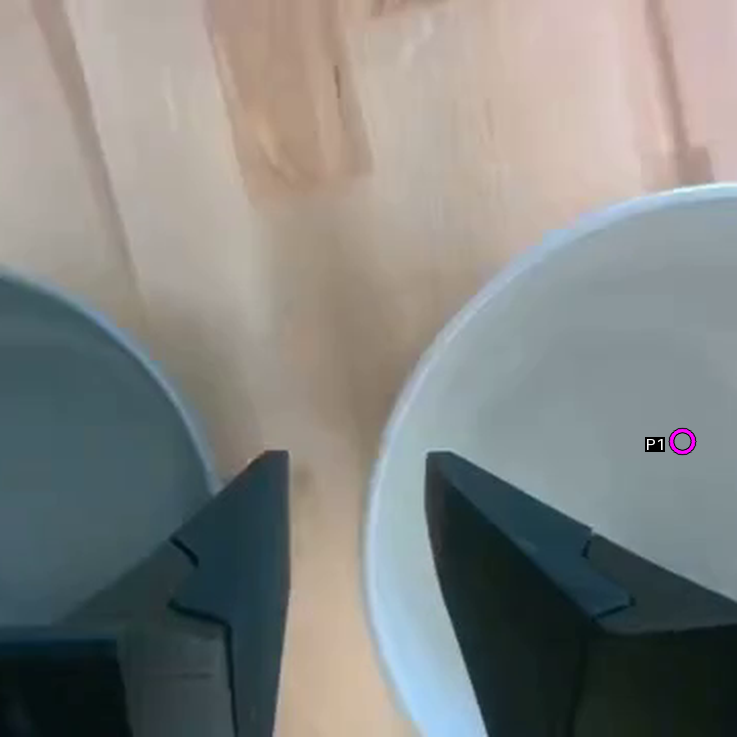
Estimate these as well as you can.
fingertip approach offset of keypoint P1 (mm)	108
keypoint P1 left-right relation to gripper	right
